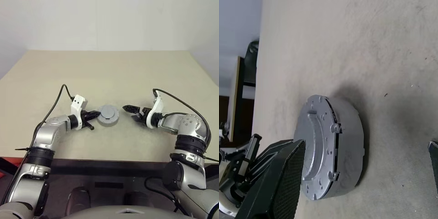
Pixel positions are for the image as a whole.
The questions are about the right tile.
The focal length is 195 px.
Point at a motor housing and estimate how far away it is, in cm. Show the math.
Pixel: (347, 142)
Opposite edges: (322, 96), (337, 196)
Span in the image = √((337 − 322)² + (196 − 96)²) = 101 px
True span ≈ 7.4 cm
Distance = focal length × true span / span in the image = 195 × 7.4 / 101 = 14.3 cm
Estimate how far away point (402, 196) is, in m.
0.110
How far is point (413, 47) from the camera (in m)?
0.114
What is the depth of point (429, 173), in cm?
9.9
